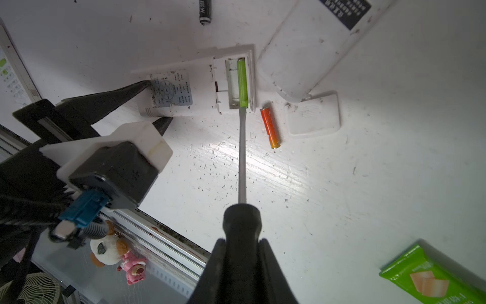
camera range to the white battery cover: 165 mm
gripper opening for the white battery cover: 34 mm
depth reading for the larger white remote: 138 mm
